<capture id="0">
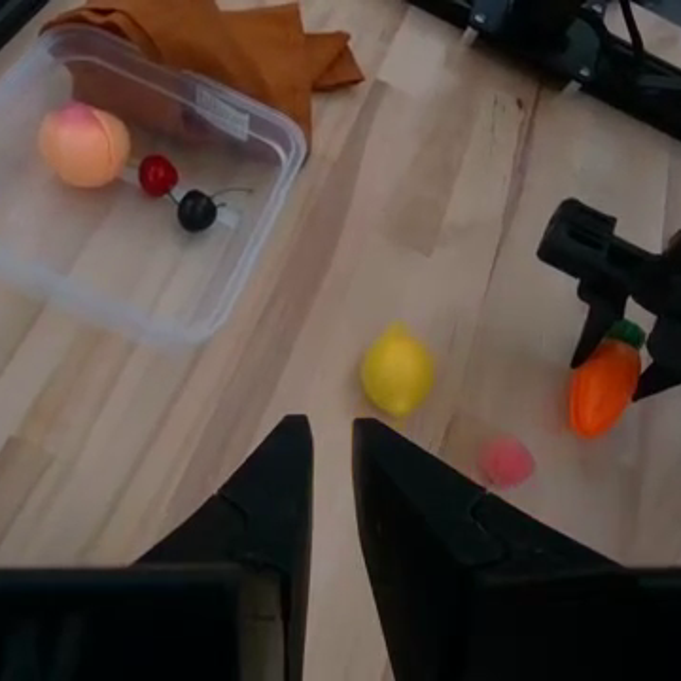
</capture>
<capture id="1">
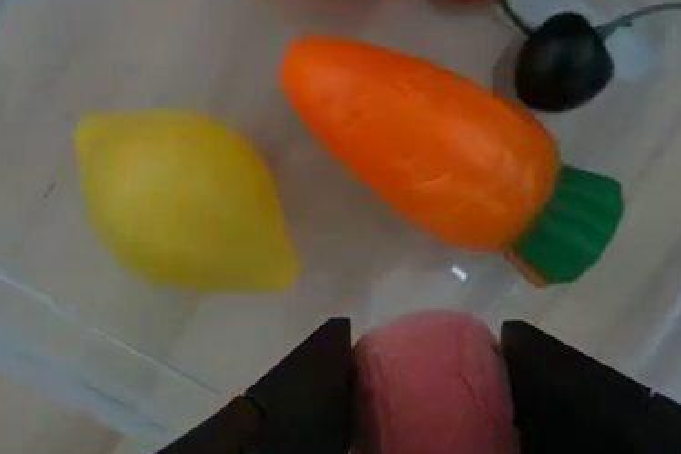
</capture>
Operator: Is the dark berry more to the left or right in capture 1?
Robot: Right
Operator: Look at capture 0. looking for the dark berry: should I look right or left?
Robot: Left
